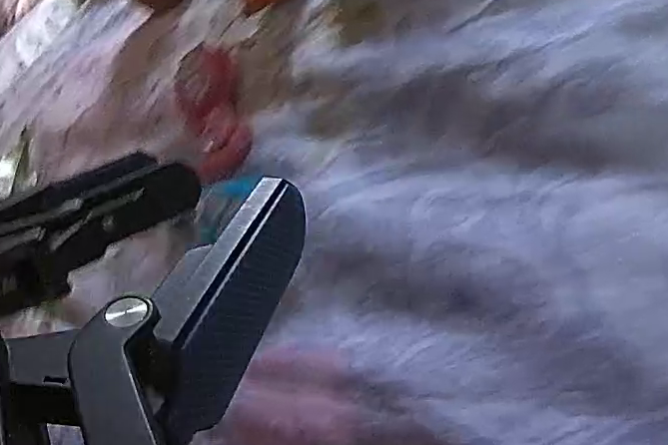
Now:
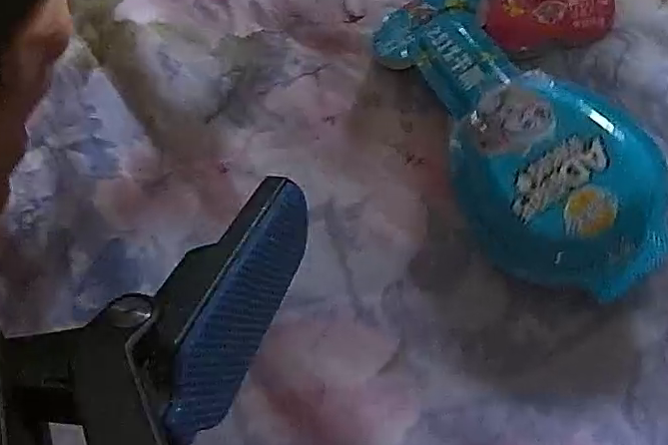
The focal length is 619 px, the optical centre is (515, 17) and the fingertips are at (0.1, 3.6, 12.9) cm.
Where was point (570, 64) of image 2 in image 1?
[241, 170]
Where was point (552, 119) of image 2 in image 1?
[221, 197]
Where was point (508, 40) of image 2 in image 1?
[212, 177]
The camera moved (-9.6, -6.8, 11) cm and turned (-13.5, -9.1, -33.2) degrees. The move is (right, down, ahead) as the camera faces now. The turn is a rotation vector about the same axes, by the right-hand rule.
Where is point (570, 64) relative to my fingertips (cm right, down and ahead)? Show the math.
Same point in image 1: (241, 170)
Lens distortion: too large to triangulate
Depth by eye ~ 15.4 cm
Right of the camera = (x - centre x) * depth / focal length = (570 - 515) * 15.4 / 619 = 1.4 cm
Down from the camera = (y - centre y) * depth / focal length = (64 - 17) * 15.4 / 619 = 1.2 cm
Offset = (right, down, depth) - fingertips = (1.4, 1.2, 15.4) - (0.1, 3.6, 12.9) = (1.3, -2.4, 2.5) cm
Is that point where the fingertips would close? no
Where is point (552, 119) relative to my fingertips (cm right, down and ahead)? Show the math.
Same point in image 1: (221, 197)
Lens distortion: too large to triangulate
Depth by eye ~ 13.0 cm
Right of the camera = (x - centre x) * depth / focal length = (552 - 515) * 13.0 / 619 = 0.8 cm
Down from the camera = (y - centre y) * depth / focal length = (119 - 17) * 13.0 / 619 = 2.1 cm
Offset = (right, down, depth) - fingertips = (0.8, 2.1, 13.0) - (0.1, 3.6, 12.9) = (0.7, -1.5, 0.1) cm
Is that point where the fingertips would close? maybe
